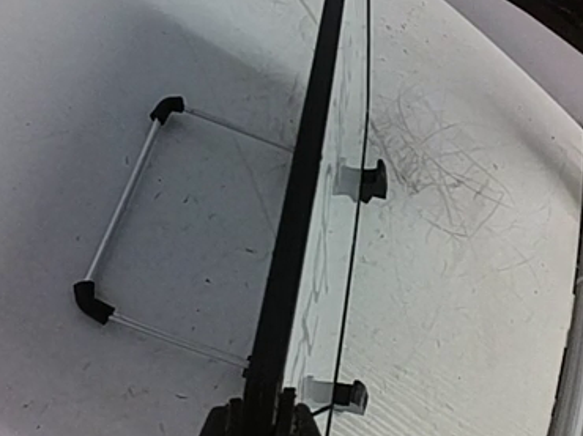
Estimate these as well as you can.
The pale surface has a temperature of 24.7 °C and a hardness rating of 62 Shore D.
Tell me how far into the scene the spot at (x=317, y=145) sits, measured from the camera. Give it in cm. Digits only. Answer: 11.2
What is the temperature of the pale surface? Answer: 24.7 °C
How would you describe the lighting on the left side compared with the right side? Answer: Dimmer on the left
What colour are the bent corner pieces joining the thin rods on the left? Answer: Black
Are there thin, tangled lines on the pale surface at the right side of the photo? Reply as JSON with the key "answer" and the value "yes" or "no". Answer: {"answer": "yes"}
